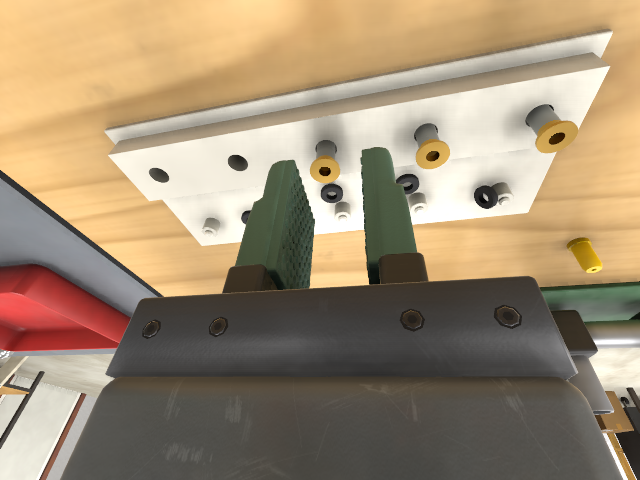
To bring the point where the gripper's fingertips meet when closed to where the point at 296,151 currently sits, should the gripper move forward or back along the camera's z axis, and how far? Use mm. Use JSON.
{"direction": "forward", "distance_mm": 29}

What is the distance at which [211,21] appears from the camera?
0.13 meters

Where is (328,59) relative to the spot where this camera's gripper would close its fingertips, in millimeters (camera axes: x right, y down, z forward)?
(-3, -62, 10)

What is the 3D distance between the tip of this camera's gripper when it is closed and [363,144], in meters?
0.04

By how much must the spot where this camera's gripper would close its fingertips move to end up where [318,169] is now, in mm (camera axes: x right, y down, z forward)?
(-7, -12, 15)

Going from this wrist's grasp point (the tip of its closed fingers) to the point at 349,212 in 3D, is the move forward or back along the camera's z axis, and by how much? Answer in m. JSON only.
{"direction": "forward", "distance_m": 0.072}

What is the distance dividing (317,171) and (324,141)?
0.062 feet

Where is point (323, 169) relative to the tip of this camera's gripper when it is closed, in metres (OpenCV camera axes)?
(-0.005, -0.014, 0.020)

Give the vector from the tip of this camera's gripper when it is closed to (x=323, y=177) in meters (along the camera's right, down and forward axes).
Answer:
(-0.005, -0.009, 0.019)

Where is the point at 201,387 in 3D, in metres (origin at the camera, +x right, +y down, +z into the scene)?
(-0.024, 0.030, 0.061)

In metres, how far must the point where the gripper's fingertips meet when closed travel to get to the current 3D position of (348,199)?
0.07

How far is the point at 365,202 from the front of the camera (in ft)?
0.31

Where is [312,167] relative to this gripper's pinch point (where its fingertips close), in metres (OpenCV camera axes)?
(-0.010, -0.013, 0.014)

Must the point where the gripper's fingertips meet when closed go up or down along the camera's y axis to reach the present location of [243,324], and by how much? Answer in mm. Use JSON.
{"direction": "down", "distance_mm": 41}

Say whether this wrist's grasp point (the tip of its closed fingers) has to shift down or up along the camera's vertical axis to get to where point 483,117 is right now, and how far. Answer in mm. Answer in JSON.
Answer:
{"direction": "up", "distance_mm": 35}

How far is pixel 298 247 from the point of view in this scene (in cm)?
10.9

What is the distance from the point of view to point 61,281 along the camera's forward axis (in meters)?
0.31

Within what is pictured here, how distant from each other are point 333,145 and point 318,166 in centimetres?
1.8

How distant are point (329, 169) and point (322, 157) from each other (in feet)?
0.03

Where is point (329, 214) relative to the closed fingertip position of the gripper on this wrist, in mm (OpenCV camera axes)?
(0, 3, 86)
